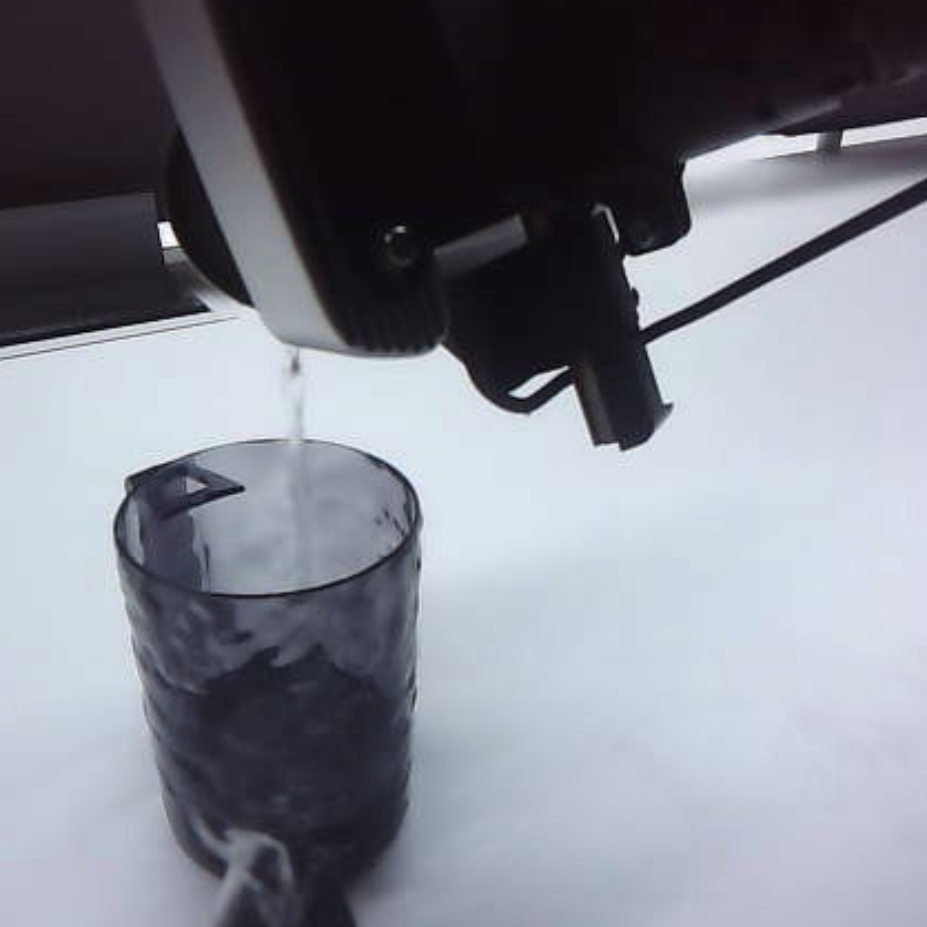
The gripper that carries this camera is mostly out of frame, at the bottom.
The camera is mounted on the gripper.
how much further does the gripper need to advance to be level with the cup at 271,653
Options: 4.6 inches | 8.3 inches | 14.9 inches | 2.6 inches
4.6 inches
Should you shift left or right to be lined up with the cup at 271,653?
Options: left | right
left
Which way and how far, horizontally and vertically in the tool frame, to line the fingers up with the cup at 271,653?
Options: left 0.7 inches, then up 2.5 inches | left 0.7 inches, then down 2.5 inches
left 0.7 inches, then down 2.5 inches
